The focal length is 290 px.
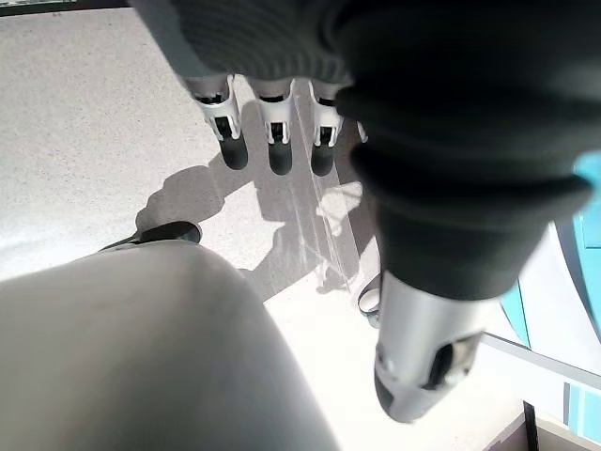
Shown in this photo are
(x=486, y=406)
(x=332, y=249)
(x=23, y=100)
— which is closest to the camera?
(x=23, y=100)

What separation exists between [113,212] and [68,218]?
70 millimetres

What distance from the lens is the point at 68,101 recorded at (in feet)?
1.669

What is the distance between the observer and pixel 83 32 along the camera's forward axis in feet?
1.673

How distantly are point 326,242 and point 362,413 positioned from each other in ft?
1.637

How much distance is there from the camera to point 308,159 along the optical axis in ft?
2.269

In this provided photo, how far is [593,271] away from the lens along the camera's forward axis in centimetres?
32.0

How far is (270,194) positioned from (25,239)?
17.85 inches

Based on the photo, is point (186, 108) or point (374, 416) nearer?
point (186, 108)

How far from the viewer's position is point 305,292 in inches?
28.16

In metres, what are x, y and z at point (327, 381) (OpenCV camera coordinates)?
(0.082, 0.353, 0.760)

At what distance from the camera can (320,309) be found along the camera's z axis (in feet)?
2.413

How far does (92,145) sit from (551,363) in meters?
0.820

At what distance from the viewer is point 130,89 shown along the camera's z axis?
54.8 centimetres

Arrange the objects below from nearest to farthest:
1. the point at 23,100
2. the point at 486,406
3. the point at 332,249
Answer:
1. the point at 23,100
2. the point at 332,249
3. the point at 486,406

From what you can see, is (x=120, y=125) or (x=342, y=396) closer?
(x=120, y=125)

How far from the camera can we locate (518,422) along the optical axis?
1096 millimetres

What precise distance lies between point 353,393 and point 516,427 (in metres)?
0.793

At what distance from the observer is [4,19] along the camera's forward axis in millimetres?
463

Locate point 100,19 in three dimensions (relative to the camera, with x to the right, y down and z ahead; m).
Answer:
(-0.350, -0.407, 0.519)

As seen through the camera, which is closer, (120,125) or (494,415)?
(120,125)

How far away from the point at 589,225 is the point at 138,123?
2.287ft

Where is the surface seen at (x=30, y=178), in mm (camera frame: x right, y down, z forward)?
(-454, -117, 496)
